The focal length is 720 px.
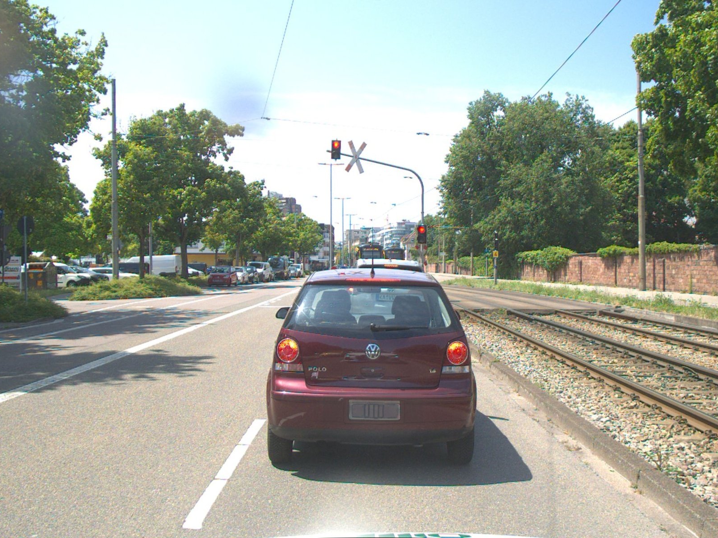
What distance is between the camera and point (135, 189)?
39.7 metres

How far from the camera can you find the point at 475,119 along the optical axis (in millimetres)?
72475

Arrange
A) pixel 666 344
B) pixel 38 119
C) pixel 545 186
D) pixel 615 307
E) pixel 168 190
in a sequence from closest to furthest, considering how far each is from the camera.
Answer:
pixel 666 344 → pixel 38 119 → pixel 615 307 → pixel 168 190 → pixel 545 186

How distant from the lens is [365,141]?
29.9 meters

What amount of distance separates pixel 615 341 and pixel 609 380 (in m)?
4.52

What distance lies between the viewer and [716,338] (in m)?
15.6

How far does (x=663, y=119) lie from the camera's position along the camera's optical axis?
1062 inches

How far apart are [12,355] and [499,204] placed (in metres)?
62.0

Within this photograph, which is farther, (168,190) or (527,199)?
(527,199)

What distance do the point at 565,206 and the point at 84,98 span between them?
51.2 meters

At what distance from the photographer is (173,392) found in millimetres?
8659

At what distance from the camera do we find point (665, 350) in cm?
1326

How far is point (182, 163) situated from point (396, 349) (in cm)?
4612

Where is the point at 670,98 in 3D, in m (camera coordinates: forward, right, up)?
(26.22, 11.39, 5.94)

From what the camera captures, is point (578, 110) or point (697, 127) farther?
point (578, 110)

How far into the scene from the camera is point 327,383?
5.21 meters

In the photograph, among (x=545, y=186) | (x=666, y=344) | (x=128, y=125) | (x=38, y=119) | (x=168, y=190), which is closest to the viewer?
(x=666, y=344)

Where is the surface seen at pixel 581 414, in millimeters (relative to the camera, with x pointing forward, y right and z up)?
(7082, 2191, -1362)

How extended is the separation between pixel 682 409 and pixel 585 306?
58.0 ft

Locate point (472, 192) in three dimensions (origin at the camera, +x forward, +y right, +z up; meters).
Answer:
(75.66, 11.92, 7.62)

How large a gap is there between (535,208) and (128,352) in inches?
2356

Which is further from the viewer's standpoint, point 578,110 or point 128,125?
point 578,110

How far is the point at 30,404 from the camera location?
7.81 m
